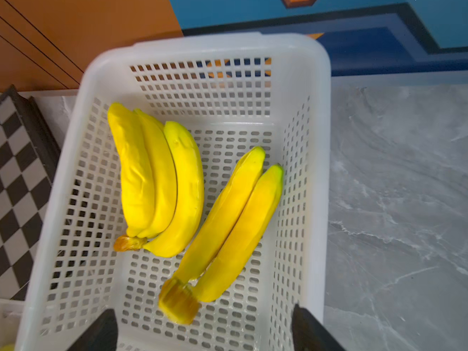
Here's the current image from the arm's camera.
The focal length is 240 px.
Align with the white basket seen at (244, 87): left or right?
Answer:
Right.
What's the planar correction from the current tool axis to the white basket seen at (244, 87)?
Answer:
Right: 1.7 inches, up: 2.4 inches.
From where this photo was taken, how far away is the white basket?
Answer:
10.8 inches.
